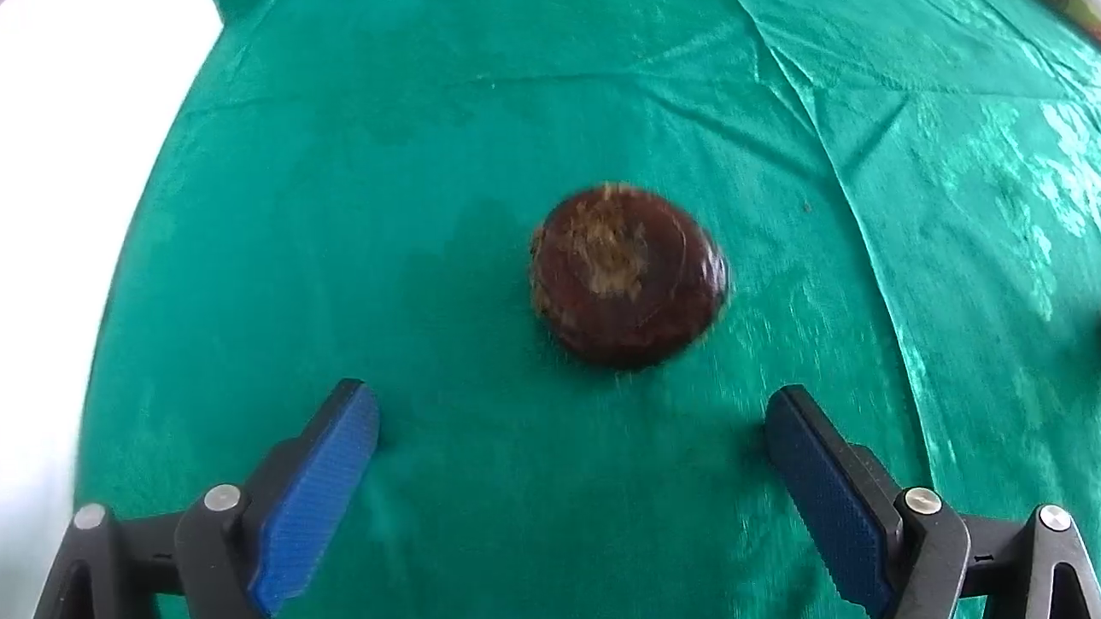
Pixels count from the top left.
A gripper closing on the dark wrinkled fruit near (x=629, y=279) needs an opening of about 0.042 m.
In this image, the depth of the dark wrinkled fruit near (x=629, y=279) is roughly 0.109 m.
